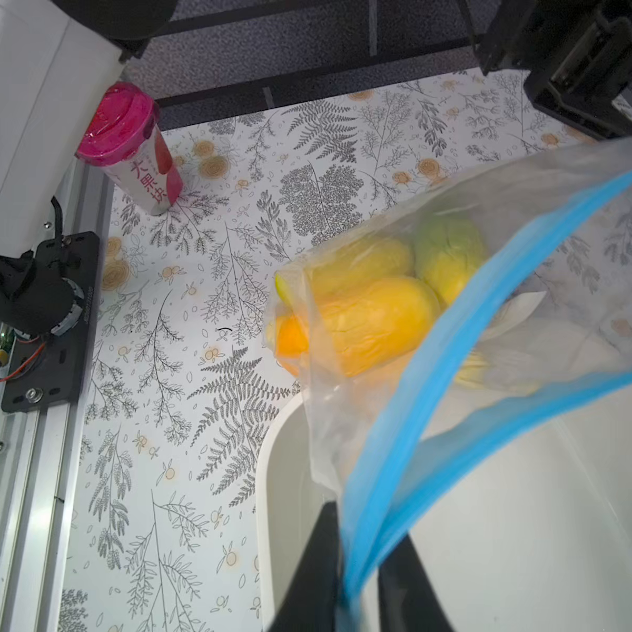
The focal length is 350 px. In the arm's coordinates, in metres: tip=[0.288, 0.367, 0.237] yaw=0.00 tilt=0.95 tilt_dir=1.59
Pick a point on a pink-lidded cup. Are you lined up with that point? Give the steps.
Pink-lidded cup: pixel (122, 146)
Spot straight below the gripper: (355, 520)
Gap right in the image ≈ -0.238 m
Gap up in the image ≈ 0.306 m
Image right, in the arm's axes = (cos(yaw), sin(yaw)) = (cos(0.00), sin(0.00)) = (1.000, 0.000)
Image up, in the arm's axes = (-sin(yaw), cos(yaw)) = (0.000, 1.000)
Move = gap right × image right + gap up × image up = -0.238 × (1.000, 0.000) + 0.306 × (0.000, 1.000) = (-0.238, 0.306) m
Goal = tip + move = (0.288, 0.367) + (-0.238, 0.306) = (0.050, 0.673) m
Length of the move = √((-0.238)² + 0.306²) = 0.388 m
Lined up (within 0.02 m)? 0.388 ≥ 0.02, so no
